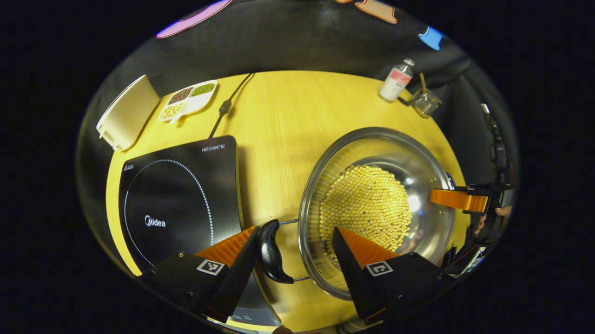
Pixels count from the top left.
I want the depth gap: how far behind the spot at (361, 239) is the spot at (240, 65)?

0.185 m

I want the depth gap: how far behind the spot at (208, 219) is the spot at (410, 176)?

0.064 m

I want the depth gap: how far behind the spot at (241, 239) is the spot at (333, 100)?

0.193 m

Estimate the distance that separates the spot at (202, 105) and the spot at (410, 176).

0.448 m

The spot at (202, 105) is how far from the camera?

0.251 m

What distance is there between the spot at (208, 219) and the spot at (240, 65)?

0.437 m

